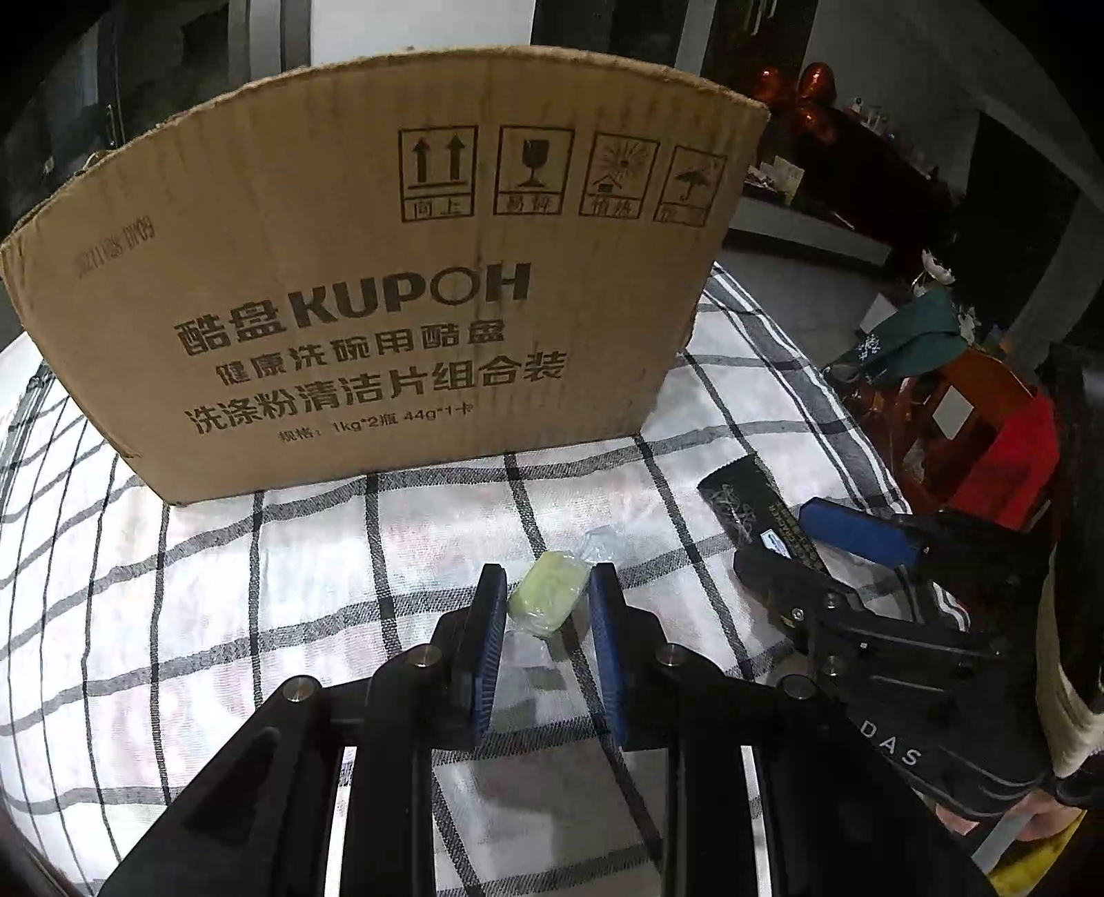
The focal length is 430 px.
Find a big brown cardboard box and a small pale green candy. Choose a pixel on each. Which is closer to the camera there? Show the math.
Big brown cardboard box: pixel (381, 263), depth: about 9.0 cm
Small pale green candy: pixel (550, 590), depth: about 11.9 cm
Compare the depths: 9.0 < 11.9
Closer: big brown cardboard box
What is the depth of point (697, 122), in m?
0.072
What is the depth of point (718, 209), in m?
0.096
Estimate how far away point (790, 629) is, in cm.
14.5
